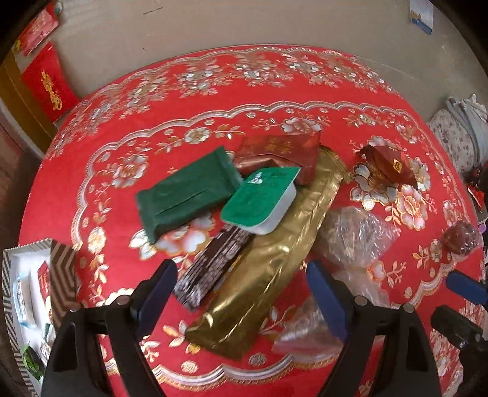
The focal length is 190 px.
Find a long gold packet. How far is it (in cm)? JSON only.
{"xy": [274, 260], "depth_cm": 10.6}
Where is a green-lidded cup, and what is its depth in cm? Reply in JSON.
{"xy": [259, 202], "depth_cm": 11.7}
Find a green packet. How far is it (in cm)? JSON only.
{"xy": [186, 195], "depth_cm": 14.5}
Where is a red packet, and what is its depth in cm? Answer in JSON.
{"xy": [281, 150], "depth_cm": 13.5}
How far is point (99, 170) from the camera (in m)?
0.183
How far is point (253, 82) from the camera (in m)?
0.239
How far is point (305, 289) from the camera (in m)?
0.125
